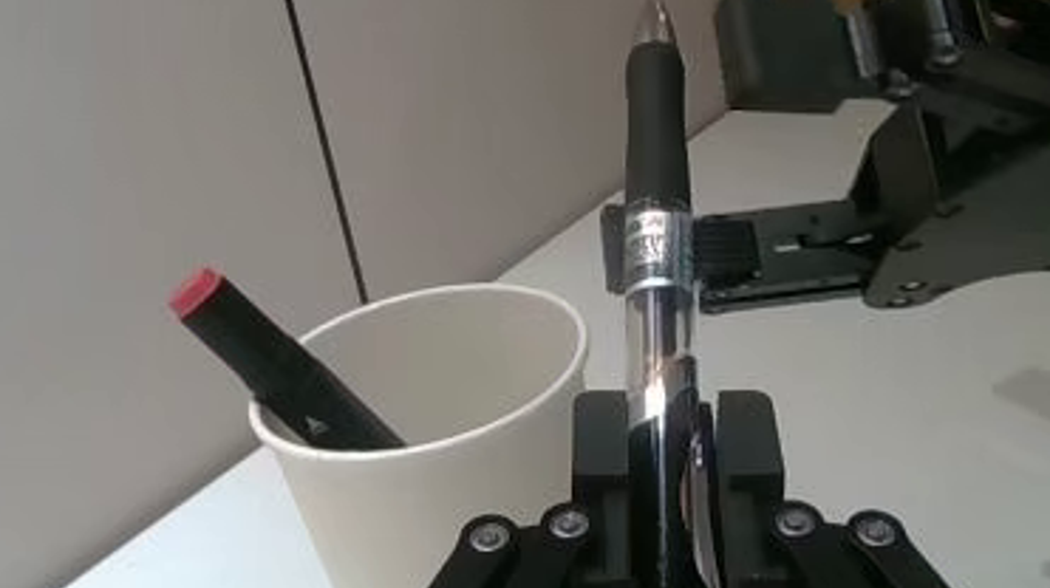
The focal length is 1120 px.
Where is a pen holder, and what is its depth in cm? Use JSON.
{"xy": [468, 366], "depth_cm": 33.5}
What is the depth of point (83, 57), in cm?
40.7
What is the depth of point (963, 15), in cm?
17.0
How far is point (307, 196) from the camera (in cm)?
50.5
